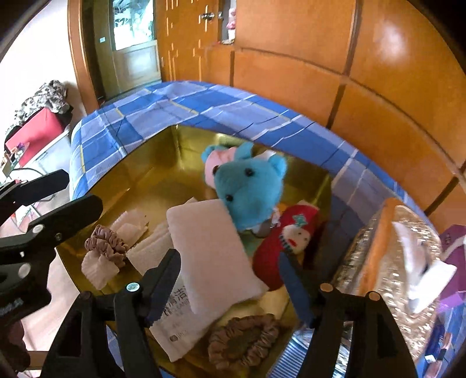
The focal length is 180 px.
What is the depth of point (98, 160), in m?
0.303
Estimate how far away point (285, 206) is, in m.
0.242
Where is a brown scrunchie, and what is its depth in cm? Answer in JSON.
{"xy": [240, 344], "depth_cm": 12.5}
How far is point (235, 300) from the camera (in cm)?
13.2
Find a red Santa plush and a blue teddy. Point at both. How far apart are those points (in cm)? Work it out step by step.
Red Santa plush: at (291, 234), depth ≈ 17.8 cm
Blue teddy: at (248, 183), depth ≈ 16.6 cm
Difference across the image ≈ 7.0 cm
Depth difference = 17.8 − 16.6 = 1.2 cm
Total distance = √(difference across the image² + depth difference²) = √(7.0² + 1.2²) = 7.1 cm
